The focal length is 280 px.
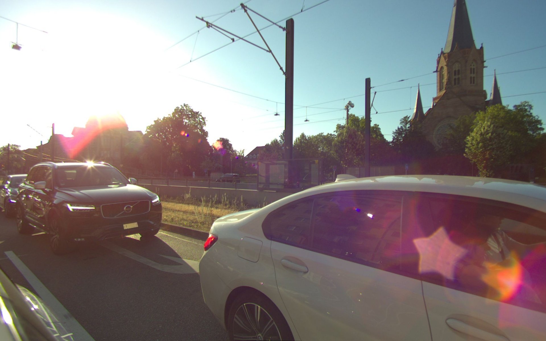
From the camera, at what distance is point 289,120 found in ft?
36.1

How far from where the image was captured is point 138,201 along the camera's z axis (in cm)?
558

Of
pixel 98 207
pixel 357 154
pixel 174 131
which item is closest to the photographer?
pixel 98 207

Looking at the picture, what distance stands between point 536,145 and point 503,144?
28913mm

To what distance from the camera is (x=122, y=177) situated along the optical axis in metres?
7.00

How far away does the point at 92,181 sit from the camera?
7.22m

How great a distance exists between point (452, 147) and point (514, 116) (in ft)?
39.3

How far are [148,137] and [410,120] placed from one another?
68761mm

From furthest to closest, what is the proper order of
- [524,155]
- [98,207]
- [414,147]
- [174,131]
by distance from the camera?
[174,131], [414,147], [524,155], [98,207]

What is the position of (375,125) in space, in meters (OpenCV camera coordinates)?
(27.88, -11.17, 74.02)

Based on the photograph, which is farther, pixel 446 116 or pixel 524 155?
pixel 446 116

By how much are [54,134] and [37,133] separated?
1560 mm

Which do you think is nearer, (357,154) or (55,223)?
(55,223)

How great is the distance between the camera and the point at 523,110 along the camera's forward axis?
48.6 meters

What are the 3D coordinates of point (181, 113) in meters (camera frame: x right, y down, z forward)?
(-22.40, -13.87, 72.77)

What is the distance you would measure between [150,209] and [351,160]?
31636 mm

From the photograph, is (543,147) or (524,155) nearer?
(543,147)

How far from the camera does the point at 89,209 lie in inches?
199

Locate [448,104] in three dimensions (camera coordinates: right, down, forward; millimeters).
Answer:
(49191, -17244, 77714)

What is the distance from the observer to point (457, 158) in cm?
5771

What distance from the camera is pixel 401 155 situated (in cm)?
6149

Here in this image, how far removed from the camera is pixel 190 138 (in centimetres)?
7018

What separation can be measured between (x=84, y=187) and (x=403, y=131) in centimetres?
6912
